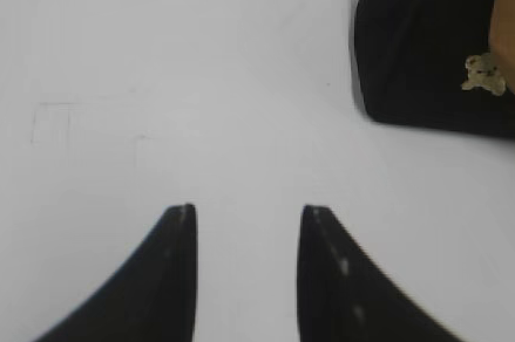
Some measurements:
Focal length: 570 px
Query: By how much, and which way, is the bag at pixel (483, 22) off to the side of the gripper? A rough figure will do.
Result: Right 146 mm
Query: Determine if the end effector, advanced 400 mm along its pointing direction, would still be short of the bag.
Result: No
